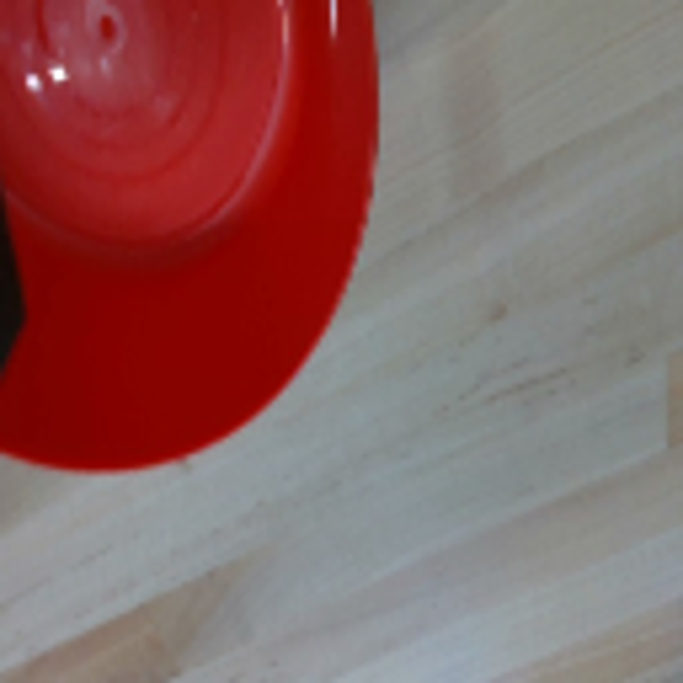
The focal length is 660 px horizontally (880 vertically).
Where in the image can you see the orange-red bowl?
[168,216]

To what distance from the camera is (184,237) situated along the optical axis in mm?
184

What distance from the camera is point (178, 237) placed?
0.604ft
